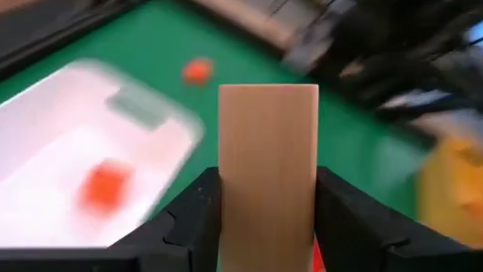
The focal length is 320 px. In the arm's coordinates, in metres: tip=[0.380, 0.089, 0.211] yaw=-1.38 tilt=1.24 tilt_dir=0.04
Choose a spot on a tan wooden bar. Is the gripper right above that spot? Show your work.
Tan wooden bar: at (268, 179)
Going straight down, the gripper lands at: (263, 188)
Gap right in the image ≈ -0.006 m
Gap up in the image ≈ -0.008 m (measured in the arm's xy plane; from this camera angle, the point appears above the landing spot)
Image right, in the arm's axes = (cos(yaw), sin(yaw)) = (cos(-1.38), sin(-1.38)) = (0.190, -0.982)
Image up, in the arm's axes = (-sin(yaw), cos(yaw)) = (0.982, 0.190)
Move = gap right * image right + gap up * image up = -0.006 * (0.190, -0.982) + (-0.008) * (0.982, 0.190) = (-0.009, 0.004) m
New position = tip + move = (0.380, 0.089) + (-0.009, 0.004) = (0.371, 0.093) m
Distance to move = sqrt((-0.009)^2 + 0.004^2) = 0.010 m
Lined up (within 0.02 m)? 0.010 < 0.02, so yes
